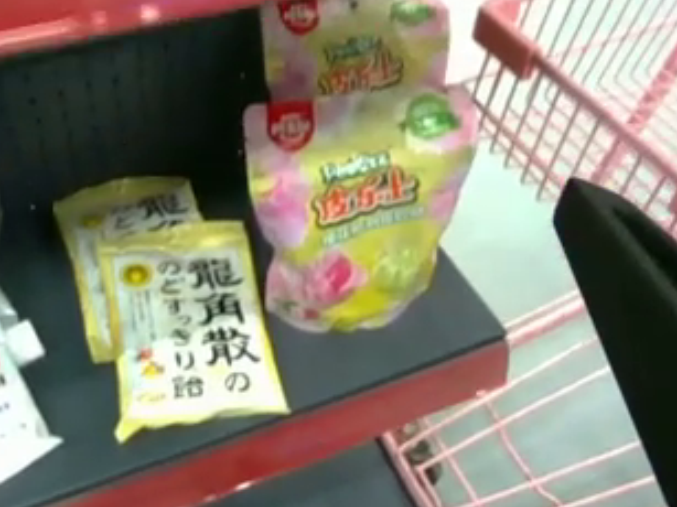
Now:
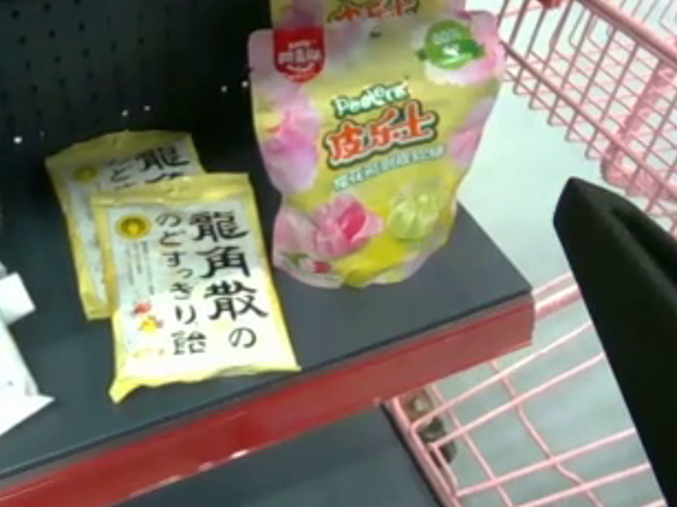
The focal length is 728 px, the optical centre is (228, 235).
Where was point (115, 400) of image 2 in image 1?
[120, 440]
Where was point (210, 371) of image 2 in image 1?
[207, 414]
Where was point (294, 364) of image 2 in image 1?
[285, 407]
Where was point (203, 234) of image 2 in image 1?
[201, 282]
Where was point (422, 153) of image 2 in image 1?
[404, 213]
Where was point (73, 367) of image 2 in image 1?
[81, 408]
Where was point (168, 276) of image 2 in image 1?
[169, 323]
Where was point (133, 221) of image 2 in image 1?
[136, 269]
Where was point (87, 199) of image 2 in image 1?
[92, 247]
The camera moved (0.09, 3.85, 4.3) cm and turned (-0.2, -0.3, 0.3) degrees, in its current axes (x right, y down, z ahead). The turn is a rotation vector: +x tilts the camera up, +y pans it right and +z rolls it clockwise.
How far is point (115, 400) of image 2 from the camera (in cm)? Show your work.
In image 1: (120, 440)
Lens distortion: small
With the camera's turn undone = (120, 440) rotated by (0.2, 0.3, -0.3) degrees = (125, 438)
Disparity in y = 438 - 400 = 38 px
Pixels from centre = 438 - 235 = 203 px
Depth = (focal length * move down - pixels from centre * move ahead) / disparity = (728 * 3.85 - 203 * 4.3) / 38 = (2802.8 - 872.9) / 38 = 1929.9 / 38 = 50.8 cm
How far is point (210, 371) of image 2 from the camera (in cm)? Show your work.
In image 1: (207, 414)
Lens distortion: small
With the camera's turn undone = (207, 414) rotated by (0.2, 0.3, -0.3) degrees = (212, 411)
Disparity in y = 411 - 371 = 40 px
Pixels from centre = 411 - 235 = 176 px
Depth = (focal length * move down - pixels from centre * move ahead) / disparity = (728 * 3.85 - 176 * 4.3) / 40 = (2802.8 - 756.8) / 40 = 2046 / 40 = 51.1 cm
